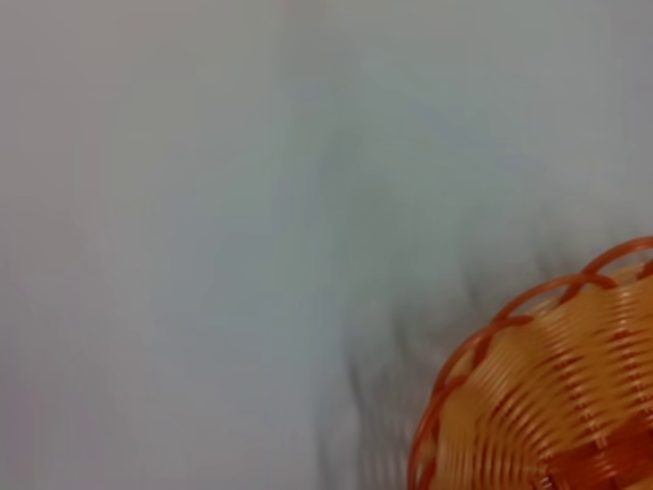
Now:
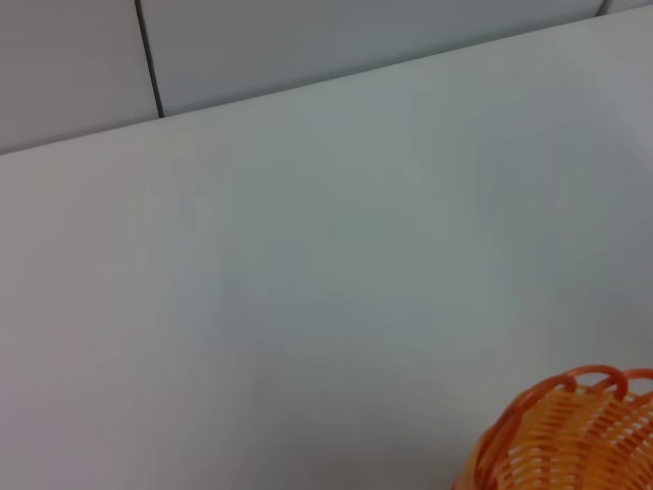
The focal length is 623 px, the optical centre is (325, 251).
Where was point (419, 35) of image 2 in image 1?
out of view
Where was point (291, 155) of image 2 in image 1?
out of view
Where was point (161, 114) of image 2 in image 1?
out of view
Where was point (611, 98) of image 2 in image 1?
out of view
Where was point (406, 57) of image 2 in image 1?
out of view
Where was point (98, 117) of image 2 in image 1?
out of view
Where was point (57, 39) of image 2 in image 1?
out of view
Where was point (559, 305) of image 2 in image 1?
out of view
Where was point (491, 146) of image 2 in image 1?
out of view
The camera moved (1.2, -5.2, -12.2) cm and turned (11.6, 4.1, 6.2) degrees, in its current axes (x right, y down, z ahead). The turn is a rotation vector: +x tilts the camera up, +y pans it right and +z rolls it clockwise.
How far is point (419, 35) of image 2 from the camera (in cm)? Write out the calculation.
Match in image 1: out of view, so can't triangulate
Depth ≈ 49.0 cm
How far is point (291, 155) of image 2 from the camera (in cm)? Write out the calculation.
Match in image 1: out of view, so can't triangulate
Depth ≈ 43.6 cm
